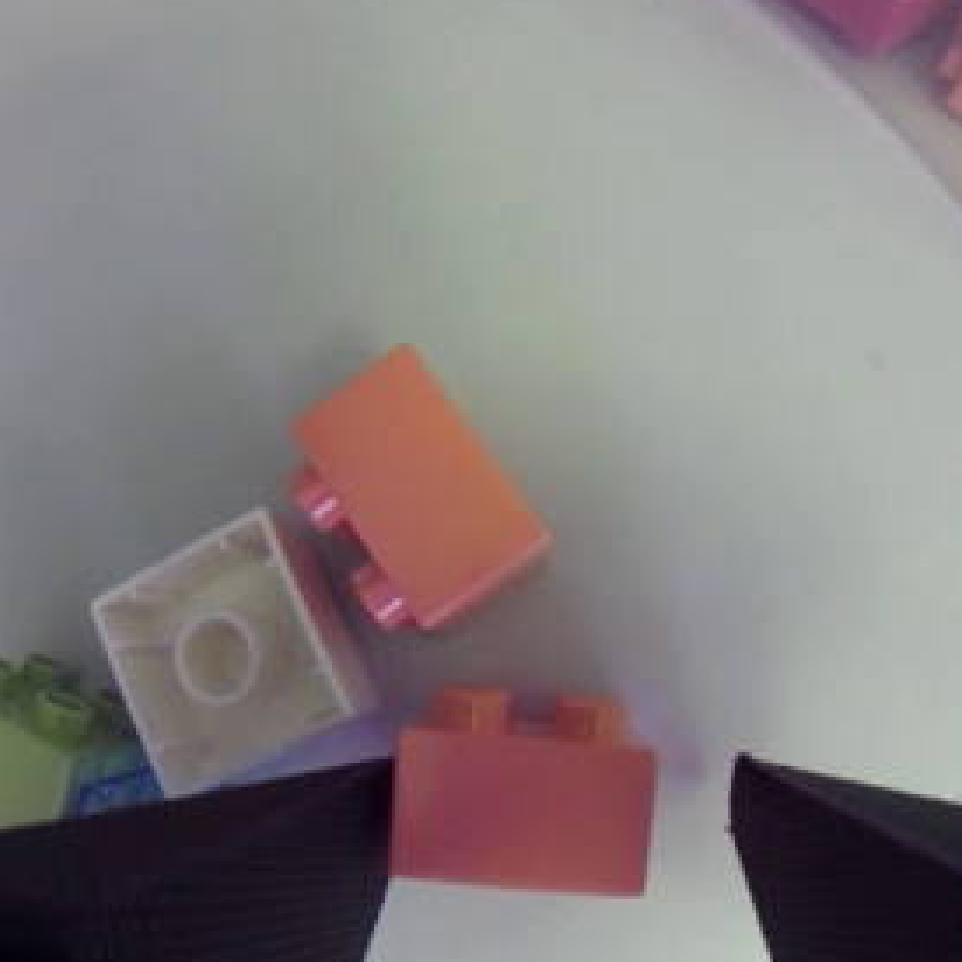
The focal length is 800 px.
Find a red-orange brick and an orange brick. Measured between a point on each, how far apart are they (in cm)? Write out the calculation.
Red-orange brick: pixel (526, 795), depth ≈ 9.3 cm
Orange brick: pixel (425, 487), depth ≈ 9.5 cm
Offset in the image plane ≈ 3.9 cm
Depth offset = 9.5 - 9.3 = 0.2 cm
Total distance = sqrt(offset in the image plane^2 + depth offset^2) = sqrt(3.9^2 + 0.2^2) = 3.9 cm
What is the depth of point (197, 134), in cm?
13.2
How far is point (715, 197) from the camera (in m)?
0.134
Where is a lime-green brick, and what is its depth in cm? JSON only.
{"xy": [1, 736], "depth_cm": 8.9}
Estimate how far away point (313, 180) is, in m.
0.131
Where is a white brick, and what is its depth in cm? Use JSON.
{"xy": [225, 645], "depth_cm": 10.4}
